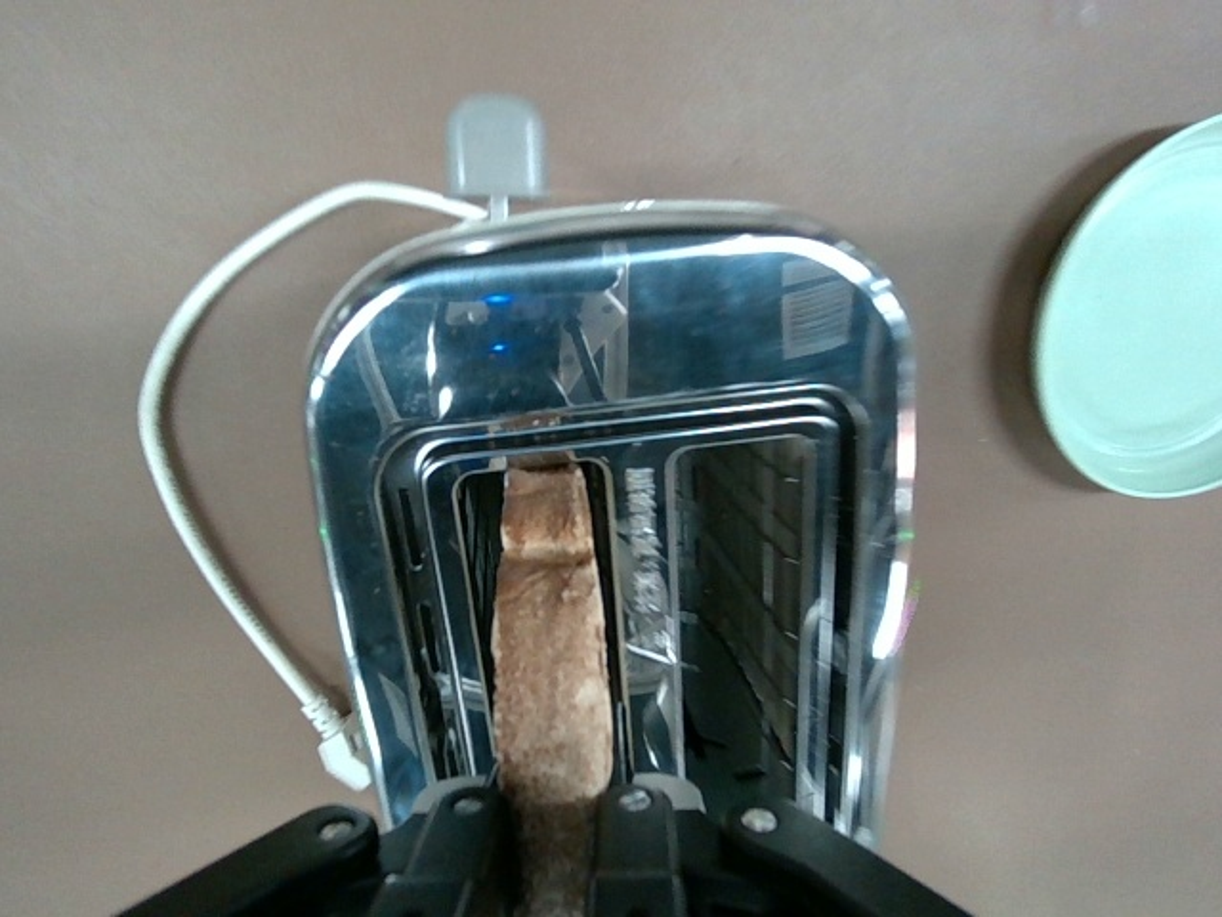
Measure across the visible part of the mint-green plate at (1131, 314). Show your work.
Actual size: about 17.4 cm
Opposite edges: (1127, 170), (1127, 493)
Size in pixels = 493 - 170 = 323 px
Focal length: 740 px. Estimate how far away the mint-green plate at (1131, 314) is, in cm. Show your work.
Depth = focal length * actual size / size in pixels = 740 * 17.4 / 323 = 39.9 cm
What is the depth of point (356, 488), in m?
0.17
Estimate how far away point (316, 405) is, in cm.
16.6
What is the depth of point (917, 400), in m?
0.39
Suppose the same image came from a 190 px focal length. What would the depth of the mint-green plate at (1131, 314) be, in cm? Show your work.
Depth = focal length * actual size / size in pixels = 190 * 17.4 / 323 = 10.2 cm
